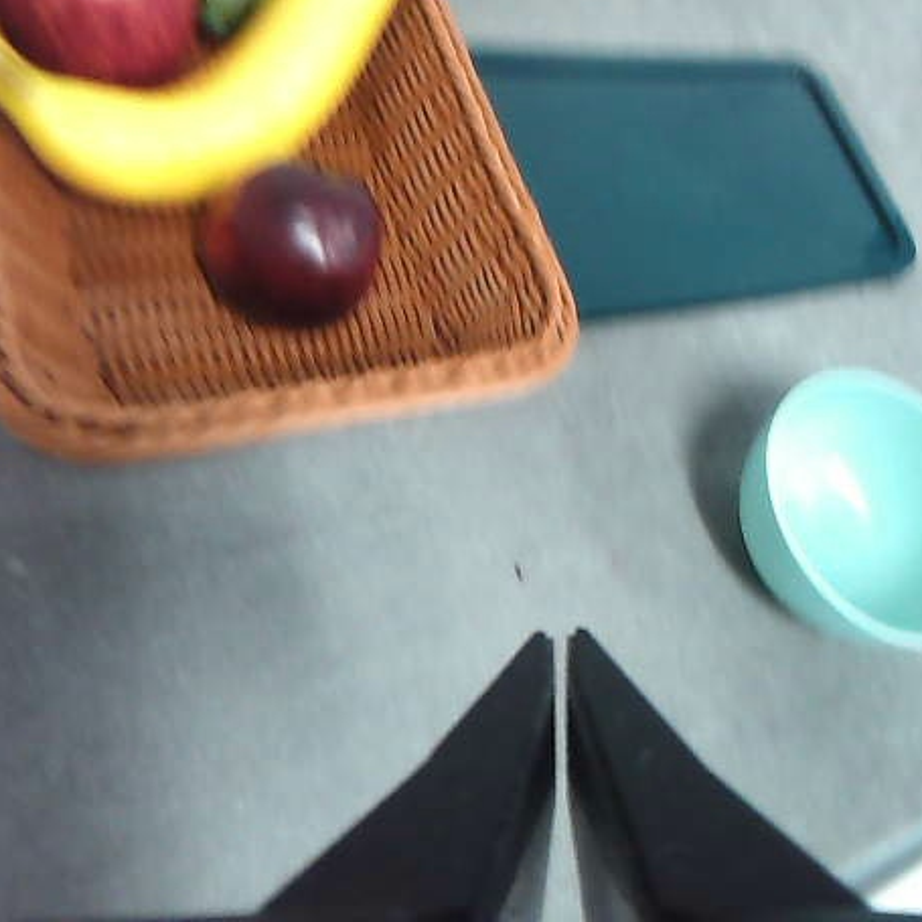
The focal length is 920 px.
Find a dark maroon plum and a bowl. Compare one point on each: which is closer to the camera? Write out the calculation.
Dark maroon plum: pixel (292, 242), depth: about 30.6 cm
Bowl: pixel (878, 505), depth: about 45.3 cm
Comparison: 30.6 < 45.3
Closer to the camera: dark maroon plum
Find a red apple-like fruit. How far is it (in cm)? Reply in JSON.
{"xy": [92, 7], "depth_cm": 31.7}
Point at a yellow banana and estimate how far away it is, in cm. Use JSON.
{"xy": [203, 114], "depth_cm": 33.6}
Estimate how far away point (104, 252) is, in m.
0.342
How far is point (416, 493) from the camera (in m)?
0.360
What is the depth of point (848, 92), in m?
0.594
